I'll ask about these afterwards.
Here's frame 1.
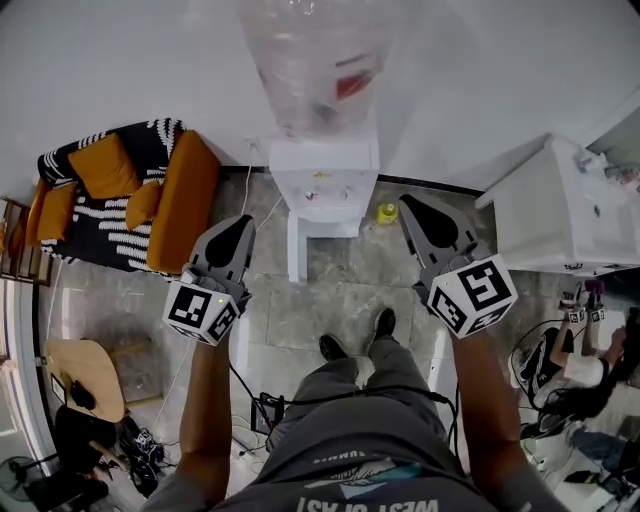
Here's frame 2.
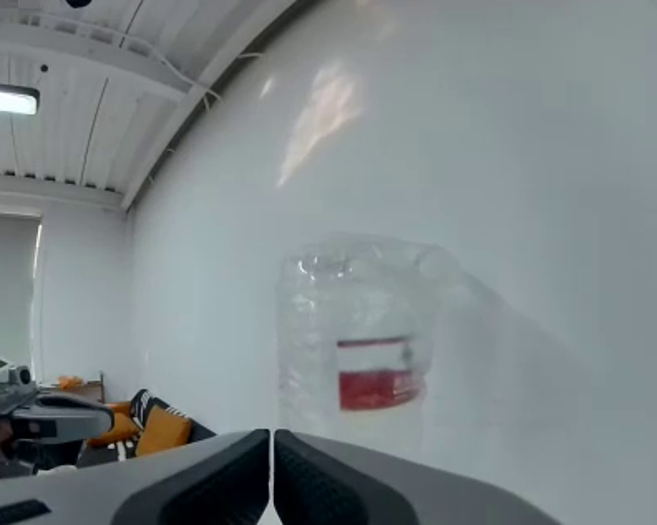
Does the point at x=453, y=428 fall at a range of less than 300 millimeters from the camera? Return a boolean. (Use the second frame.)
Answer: false
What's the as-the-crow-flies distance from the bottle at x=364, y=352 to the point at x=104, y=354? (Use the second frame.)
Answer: 2768 millimeters
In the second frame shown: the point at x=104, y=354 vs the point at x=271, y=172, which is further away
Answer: the point at x=104, y=354
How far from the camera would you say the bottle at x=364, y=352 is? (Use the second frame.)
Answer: 330 millimeters
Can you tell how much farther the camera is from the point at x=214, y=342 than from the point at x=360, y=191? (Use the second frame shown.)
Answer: 323 millimeters
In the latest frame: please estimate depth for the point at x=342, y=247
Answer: 395 millimeters
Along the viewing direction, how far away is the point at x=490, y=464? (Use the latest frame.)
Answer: 404 millimeters
